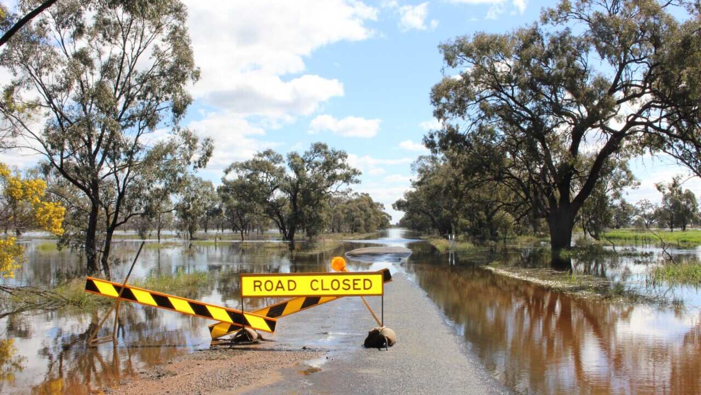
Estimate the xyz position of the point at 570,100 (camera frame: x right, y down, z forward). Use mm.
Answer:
(11470, -5030, 24062)

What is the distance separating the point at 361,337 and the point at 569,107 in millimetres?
20944

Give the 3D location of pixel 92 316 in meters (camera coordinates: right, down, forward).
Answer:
(-6.12, 2.83, 10.98)

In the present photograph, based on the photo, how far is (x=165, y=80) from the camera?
19.5m

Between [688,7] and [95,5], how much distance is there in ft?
80.7

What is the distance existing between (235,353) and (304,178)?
4393 cm

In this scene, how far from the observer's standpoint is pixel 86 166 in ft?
57.2

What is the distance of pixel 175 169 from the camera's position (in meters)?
19.5

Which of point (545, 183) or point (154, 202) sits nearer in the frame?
point (154, 202)

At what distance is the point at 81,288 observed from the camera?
13.0 metres

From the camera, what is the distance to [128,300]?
8.53 m

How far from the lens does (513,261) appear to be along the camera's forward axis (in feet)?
87.4

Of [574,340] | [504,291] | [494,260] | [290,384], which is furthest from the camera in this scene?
[494,260]

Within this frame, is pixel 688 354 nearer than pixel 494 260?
Yes

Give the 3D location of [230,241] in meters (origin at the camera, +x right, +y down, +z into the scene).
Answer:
(-18.55, 6.83, 71.69)

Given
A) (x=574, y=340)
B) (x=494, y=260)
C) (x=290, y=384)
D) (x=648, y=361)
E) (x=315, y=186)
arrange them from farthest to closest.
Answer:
(x=315, y=186) → (x=494, y=260) → (x=574, y=340) → (x=648, y=361) → (x=290, y=384)

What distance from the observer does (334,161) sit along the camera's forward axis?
52344mm

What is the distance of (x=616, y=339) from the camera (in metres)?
8.52

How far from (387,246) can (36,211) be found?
32.7 m

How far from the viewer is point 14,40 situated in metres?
15.9

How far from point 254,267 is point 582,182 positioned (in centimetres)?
2168

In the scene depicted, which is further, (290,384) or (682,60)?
(682,60)

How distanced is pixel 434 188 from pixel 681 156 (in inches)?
1013
